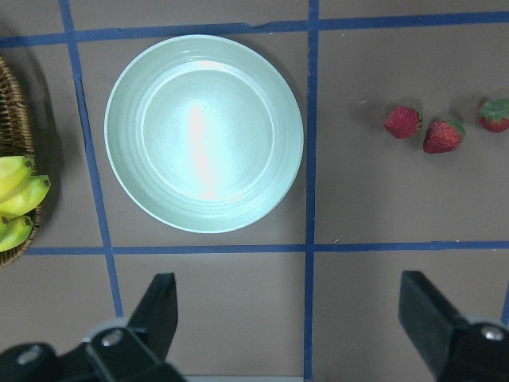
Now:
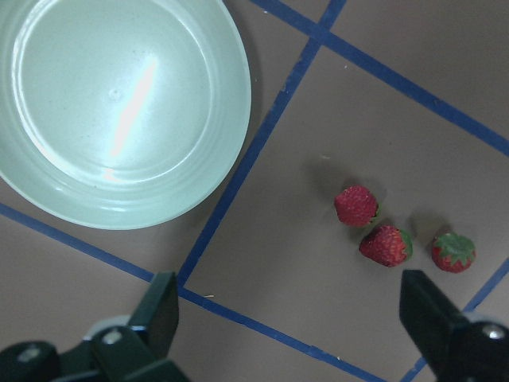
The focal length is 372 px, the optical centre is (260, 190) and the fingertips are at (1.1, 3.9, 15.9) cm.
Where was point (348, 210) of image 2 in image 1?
[398, 128]
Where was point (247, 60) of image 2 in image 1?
[276, 69]
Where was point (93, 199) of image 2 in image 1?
[227, 212]
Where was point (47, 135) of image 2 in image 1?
[181, 188]
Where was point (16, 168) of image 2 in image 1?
[174, 216]
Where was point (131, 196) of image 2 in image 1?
[249, 198]
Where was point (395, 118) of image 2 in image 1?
[397, 47]
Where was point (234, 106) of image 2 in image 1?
[283, 103]
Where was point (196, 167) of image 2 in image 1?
[280, 156]
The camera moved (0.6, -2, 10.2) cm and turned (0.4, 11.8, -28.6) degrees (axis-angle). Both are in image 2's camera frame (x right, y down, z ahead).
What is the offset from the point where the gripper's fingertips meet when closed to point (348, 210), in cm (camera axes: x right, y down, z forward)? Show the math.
Same point in image 1: (398, 128)
Lens distortion: small
Without the rotation = (398, 128) rotated by (-0.4, -11.8, 28.6) degrees = (330, 185)
Disparity in y = 185 - 210 = -25 px
Pixels from centre = 185 - 190 = -5 px
Depth = (focal length × move down - pixels from centre × move ahead) / disparity = (372 × (-2) - (-5) × 10.2) / (-25) = (-744 - (-51)) / (-25) = -693 / (-25) = 27.7 cm
Right of the camera = (x - centre x) × depth / focal length = (348 - 260) × 27.7 / 372 = 6.6 cm
Down from the camera = (y - centre y) × depth / focal length = (210 - 190) × 27.7 / 372 = 1.5 cm
From the fingertips = (right, down, depth) - fingertips = (6.6, 1.5, 27.7) - (1.1, 3.9, 15.9) = (5.5, -2.4, 11.8) cm
Is that point where the fingertips would close? no
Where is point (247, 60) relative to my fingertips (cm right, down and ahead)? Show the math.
Same point in image 1: (276, 69)
Lens distortion: small
Without the rotation = (276, 69) rotated by (-0.4, -11.8, 28.6) degrees = (258, 76)
Disparity in y = 76 - 60 = 16 px
Pixels from centre = 76 - 190 = -114 px
Depth = (focal length × move down - pixels from centre × move ahead) / disparity = (372 × (-2) - (-114) × 10.2) / 16 = (-744 - (-1162.8)) / 16 = 418.8 / 16 = 26.2 cm
Right of the camera = (x - centre x) × depth / focal length = (247 - 260) × 26.2 / 372 = -0.9 cm
Down from the camera = (y - centre y) × depth / focal length = (60 - 190) × 26.2 / 372 = -9.2 cm
From the fingertips = (right, down, depth) - fingertips = (-0.9, -9.2, 26.2) - (1.1, 3.9, 15.9) = (-2.0, -13.1, 10.3) cm
Is that point where the fingertips would close? no
